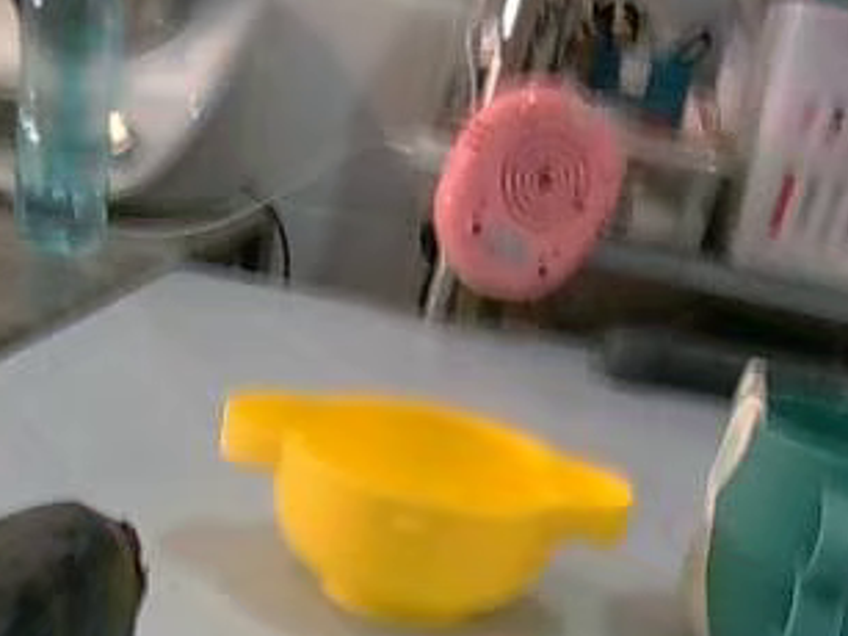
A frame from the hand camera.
the yellow bowl breadth: 11.6cm
the mug distance from viewpoint: 34.0cm
camera range to the yellow bowl: 34.1cm
the yellow bowl ↔ the mug distance: 12.3cm
